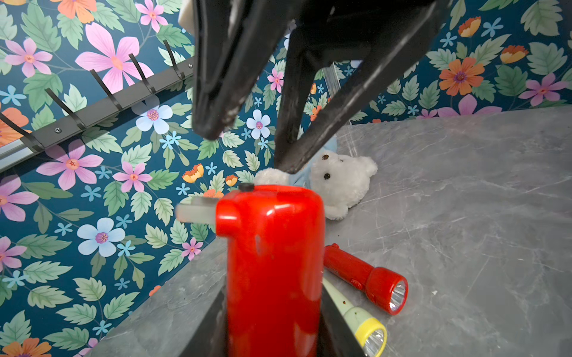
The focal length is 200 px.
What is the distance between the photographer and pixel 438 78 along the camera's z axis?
1.766 ft

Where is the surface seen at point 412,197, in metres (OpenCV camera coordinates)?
(0.259, 0.031, 0.380)

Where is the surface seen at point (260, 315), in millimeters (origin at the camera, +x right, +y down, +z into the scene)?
(-5, 41, 64)

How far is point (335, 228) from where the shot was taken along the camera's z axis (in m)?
0.40

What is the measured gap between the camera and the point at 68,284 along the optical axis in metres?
0.44

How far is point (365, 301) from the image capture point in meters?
0.28

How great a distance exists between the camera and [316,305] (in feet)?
0.23

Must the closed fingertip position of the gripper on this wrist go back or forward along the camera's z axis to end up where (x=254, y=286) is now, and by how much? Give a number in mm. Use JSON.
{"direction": "back", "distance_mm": 32}

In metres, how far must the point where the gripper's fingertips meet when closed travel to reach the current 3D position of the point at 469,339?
0.25

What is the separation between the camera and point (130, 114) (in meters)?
0.46

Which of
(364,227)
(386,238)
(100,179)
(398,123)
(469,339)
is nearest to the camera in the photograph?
(469,339)

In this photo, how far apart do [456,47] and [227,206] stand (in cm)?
68.9

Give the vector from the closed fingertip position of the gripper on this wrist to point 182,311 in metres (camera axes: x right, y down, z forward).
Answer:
(-0.193, 0.205, 0.316)

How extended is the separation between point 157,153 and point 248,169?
0.808 feet

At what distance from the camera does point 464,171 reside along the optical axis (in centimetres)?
37.5

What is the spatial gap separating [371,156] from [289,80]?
514mm

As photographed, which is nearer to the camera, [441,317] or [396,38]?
[396,38]

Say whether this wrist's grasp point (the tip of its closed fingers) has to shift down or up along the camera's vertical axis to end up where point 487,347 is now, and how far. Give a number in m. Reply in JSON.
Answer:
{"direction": "down", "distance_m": 0.103}

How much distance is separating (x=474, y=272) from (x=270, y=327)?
31.3cm

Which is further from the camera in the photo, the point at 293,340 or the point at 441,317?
the point at 441,317

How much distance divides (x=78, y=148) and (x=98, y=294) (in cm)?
32.0

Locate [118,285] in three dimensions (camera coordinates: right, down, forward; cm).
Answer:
(-38.7, 24.2, 48.7)

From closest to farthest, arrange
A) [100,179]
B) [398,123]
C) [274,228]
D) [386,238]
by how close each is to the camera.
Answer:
[274,228] < [386,238] < [100,179] < [398,123]

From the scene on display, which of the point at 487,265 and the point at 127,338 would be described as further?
the point at 127,338

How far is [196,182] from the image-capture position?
55.5cm

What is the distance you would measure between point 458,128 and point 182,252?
30.34 inches

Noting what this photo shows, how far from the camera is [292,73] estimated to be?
0.373ft
